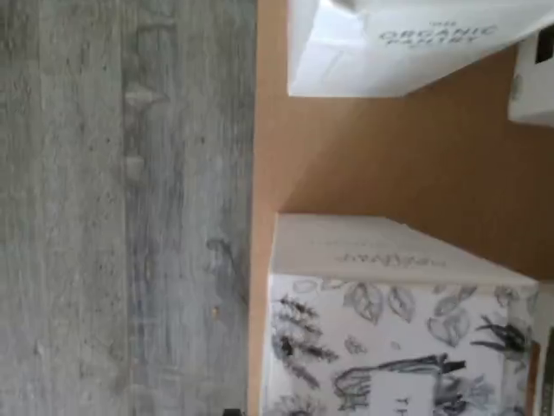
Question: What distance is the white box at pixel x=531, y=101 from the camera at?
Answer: 10.7 inches

